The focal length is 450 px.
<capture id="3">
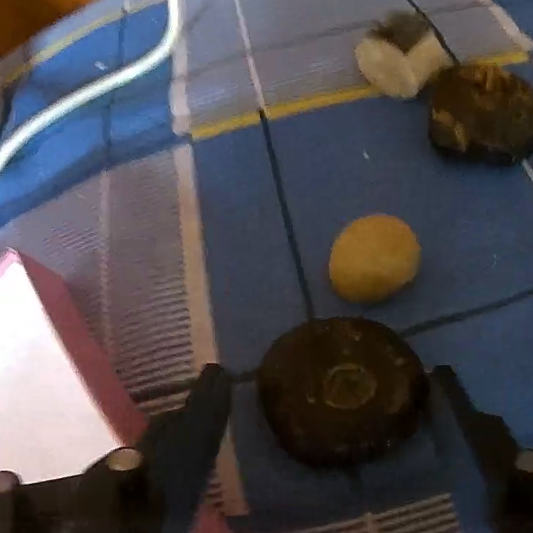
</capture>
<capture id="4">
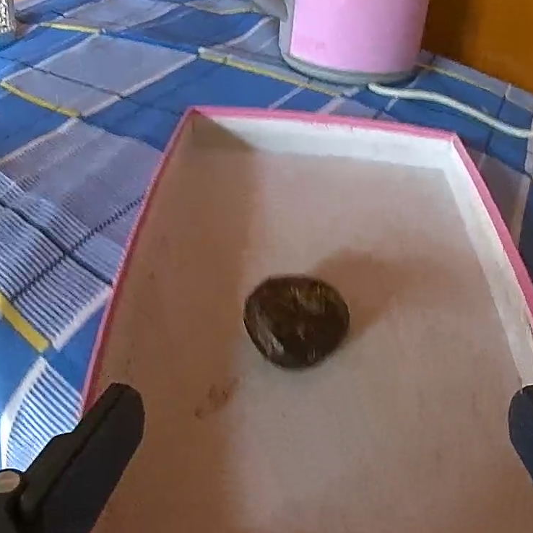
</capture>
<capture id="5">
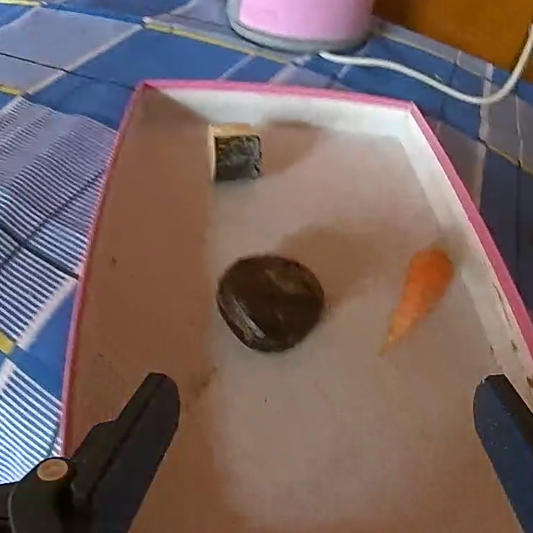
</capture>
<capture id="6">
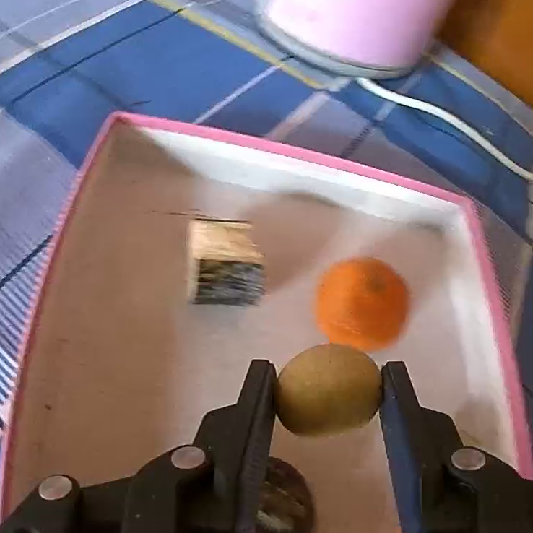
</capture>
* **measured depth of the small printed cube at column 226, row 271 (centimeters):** 15
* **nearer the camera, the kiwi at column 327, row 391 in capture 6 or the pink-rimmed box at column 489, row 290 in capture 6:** kiwi
